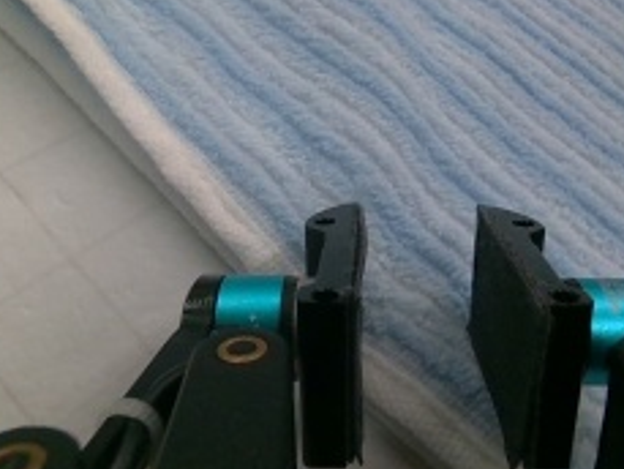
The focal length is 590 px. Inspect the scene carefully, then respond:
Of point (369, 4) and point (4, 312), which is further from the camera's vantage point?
point (369, 4)

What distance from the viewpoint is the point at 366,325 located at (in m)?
0.11

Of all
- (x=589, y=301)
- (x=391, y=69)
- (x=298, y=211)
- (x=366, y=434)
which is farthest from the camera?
(x=391, y=69)

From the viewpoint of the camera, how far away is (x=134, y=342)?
0.350 feet

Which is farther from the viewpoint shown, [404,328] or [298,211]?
[298,211]

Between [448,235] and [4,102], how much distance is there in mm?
98

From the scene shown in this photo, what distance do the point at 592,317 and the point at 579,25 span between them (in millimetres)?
135

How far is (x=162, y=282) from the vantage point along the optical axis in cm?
11.3

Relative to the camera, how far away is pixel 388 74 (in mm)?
152

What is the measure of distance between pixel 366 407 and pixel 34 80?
0.323 ft

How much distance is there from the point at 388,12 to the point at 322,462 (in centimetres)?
12.8

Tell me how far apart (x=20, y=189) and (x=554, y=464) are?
10.5 cm

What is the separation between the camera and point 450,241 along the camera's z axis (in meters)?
0.13

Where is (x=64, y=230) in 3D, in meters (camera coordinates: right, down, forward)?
(-0.046, -0.001, 0.115)

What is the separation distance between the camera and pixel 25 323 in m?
0.11

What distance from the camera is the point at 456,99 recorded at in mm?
151

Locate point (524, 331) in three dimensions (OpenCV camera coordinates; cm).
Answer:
(2.8, 1.3, 7.5)

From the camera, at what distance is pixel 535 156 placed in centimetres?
14.5

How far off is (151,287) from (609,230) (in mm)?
104

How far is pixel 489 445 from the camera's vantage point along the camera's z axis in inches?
4.11

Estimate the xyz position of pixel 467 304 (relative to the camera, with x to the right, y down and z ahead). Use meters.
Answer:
(0.030, 0.014, 0.113)

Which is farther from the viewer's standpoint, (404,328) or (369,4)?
(369,4)

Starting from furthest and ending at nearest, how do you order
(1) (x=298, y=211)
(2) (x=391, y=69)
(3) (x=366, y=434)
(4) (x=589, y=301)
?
(2) (x=391, y=69) → (1) (x=298, y=211) → (3) (x=366, y=434) → (4) (x=589, y=301)
